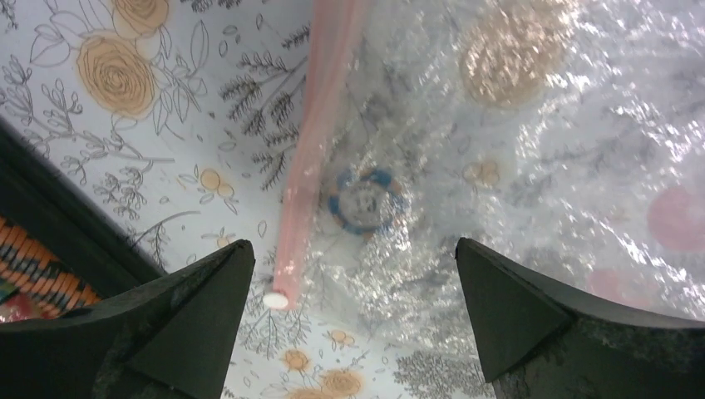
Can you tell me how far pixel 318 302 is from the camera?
8.95 inches

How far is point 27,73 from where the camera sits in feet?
0.588

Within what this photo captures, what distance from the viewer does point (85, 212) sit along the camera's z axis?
0.683 feet

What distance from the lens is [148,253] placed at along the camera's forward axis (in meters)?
0.227

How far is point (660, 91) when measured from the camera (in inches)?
5.69

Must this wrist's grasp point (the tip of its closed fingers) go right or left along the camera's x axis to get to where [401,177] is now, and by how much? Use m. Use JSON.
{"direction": "right", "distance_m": 0.023}

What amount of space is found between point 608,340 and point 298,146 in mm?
147

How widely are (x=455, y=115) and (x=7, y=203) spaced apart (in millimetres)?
226

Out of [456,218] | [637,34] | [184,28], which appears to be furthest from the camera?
[456,218]

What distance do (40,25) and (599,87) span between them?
25.1cm

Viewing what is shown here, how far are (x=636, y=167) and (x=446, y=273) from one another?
0.103 m

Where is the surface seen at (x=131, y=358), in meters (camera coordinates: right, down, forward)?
(-0.045, 0.031, 0.072)

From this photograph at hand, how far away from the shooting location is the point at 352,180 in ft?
0.601

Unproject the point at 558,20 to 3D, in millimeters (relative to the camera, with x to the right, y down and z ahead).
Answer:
(78, -71, 138)

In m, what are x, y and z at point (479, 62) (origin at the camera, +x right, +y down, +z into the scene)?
(0.051, -0.059, 0.149)

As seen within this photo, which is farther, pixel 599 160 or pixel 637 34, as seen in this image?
pixel 599 160

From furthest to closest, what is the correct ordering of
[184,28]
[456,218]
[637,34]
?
[456,218], [184,28], [637,34]

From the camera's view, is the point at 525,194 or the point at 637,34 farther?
the point at 525,194

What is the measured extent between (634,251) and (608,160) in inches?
2.18

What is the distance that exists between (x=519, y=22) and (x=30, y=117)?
0.246 m

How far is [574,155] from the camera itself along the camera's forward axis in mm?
161

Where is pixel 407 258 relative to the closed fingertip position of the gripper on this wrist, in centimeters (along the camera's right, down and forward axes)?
(3.0, 1.3, 5.3)

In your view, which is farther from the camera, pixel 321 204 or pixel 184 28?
pixel 321 204

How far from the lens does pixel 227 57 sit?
16.2 cm

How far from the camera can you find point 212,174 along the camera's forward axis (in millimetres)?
193

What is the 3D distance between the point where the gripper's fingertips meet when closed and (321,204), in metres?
0.050

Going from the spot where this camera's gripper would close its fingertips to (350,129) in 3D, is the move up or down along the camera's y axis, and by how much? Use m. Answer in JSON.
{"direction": "up", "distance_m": 0.053}
